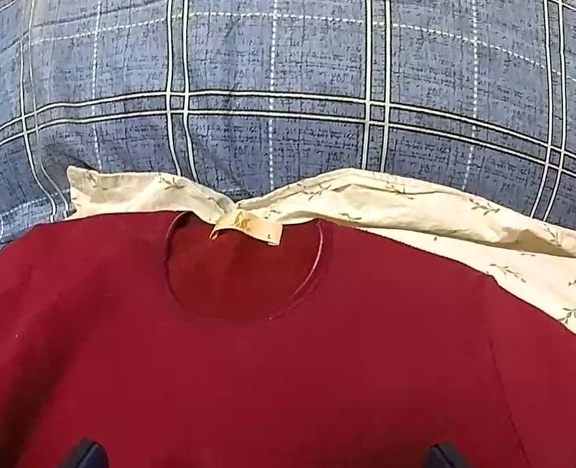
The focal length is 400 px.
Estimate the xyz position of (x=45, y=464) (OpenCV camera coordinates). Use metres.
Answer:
(-0.103, 0.092, 0.126)

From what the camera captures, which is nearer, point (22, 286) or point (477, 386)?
point (477, 386)

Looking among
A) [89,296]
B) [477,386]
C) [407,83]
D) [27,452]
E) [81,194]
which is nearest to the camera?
[27,452]

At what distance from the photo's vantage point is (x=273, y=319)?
0.662ft

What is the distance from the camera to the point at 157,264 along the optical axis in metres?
0.23

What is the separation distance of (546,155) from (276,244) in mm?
239

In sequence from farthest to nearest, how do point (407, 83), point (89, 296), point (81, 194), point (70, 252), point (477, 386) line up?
point (81, 194), point (407, 83), point (70, 252), point (89, 296), point (477, 386)

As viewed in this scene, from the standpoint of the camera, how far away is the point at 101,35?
0.29 meters

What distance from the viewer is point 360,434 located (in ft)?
0.48

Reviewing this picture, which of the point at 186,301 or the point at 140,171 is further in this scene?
the point at 140,171

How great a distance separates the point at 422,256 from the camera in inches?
9.63

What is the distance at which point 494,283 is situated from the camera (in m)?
0.22

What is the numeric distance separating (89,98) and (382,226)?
0.26 m

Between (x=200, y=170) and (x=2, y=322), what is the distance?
0.19 meters

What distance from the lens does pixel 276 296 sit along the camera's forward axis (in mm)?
217

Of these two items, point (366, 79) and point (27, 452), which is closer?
point (27, 452)

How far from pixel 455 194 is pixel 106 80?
295 millimetres

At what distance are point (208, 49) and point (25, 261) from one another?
0.21 metres

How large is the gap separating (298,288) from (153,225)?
11.2 centimetres

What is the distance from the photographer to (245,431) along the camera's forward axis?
0.485 ft

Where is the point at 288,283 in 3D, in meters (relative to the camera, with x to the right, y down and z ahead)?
(0.001, 0.028, 0.226)

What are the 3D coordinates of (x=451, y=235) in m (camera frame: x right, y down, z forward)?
(0.124, -0.004, 0.291)

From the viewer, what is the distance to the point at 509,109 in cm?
28.3
